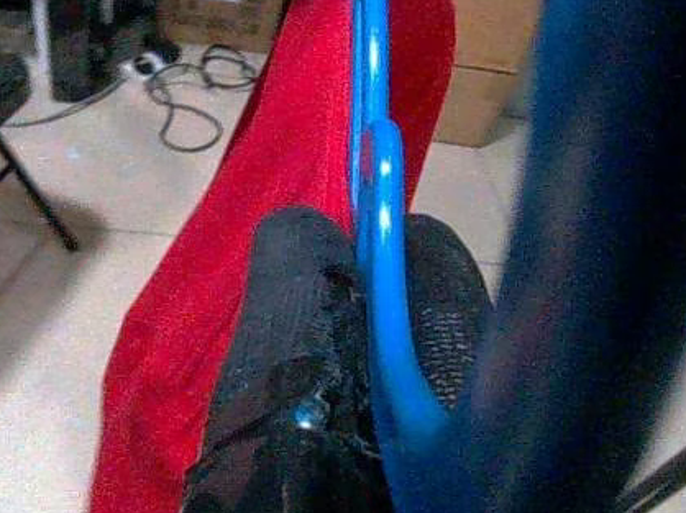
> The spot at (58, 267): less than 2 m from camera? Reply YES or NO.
YES
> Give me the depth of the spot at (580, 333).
about 0.057 m
